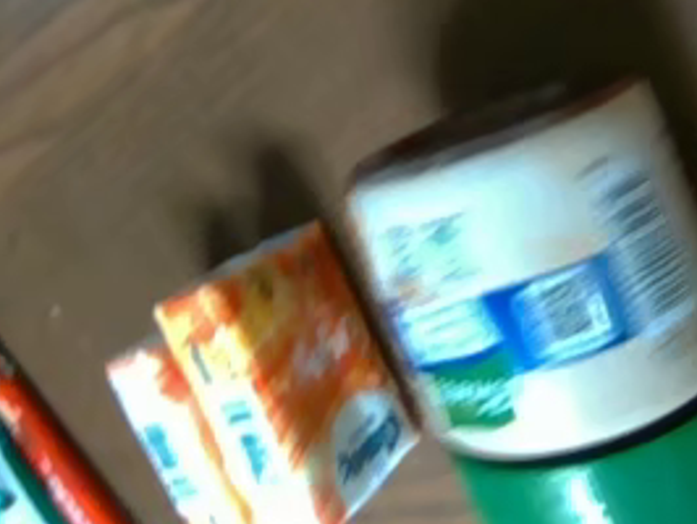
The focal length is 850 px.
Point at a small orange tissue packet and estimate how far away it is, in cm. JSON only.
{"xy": [265, 328], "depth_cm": 22.1}
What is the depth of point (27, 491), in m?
0.36
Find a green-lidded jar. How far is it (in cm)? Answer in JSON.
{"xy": [546, 281], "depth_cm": 15.3}
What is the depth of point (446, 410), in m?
0.17
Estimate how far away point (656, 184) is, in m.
0.16
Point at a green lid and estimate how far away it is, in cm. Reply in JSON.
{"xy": [598, 512], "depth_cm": 15.9}
